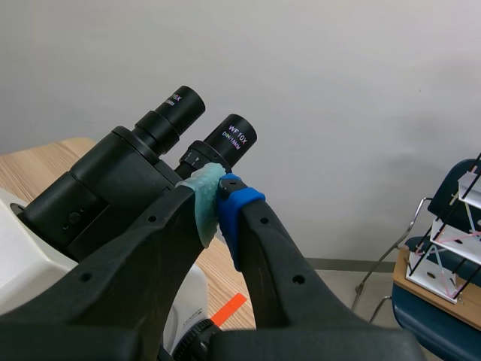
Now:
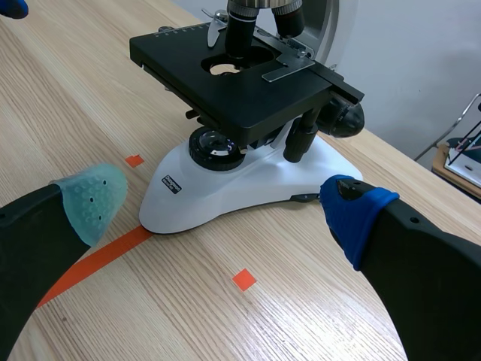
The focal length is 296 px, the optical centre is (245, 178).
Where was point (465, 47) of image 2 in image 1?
[403, 154]
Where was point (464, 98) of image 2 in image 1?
[414, 196]
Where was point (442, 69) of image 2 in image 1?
[387, 173]
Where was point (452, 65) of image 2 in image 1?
[395, 168]
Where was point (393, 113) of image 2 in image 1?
[351, 214]
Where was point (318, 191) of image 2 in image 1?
out of view
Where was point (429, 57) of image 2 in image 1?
[372, 163]
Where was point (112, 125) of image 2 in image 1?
out of view
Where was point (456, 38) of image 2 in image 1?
[392, 147]
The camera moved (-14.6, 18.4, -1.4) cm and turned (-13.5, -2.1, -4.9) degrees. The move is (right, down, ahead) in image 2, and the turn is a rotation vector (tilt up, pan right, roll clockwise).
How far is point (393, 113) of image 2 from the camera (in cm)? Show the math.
Same point in image 1: (351, 214)
Lens distortion: small
Corrected for the turn = (351, 214) rotated by (13.5, 2.1, 4.9) degrees = (362, 154)
Parallax in y = 154 − 113 = 41 px
Pixels from centre = 154 − 178 = -24 px
Depth = (focal length × move down − pixels from centre × move ahead) / parallax = (296 × 18.4 − (-24) × (-1.4)) / 41 = (5446.4 − 33.6) / 41 = 5412.8 / 41 = 132.0 cm
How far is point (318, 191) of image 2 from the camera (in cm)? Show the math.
Same point in image 1: out of view, so can't triangulate
Estimated depth ≈ 37.6 cm
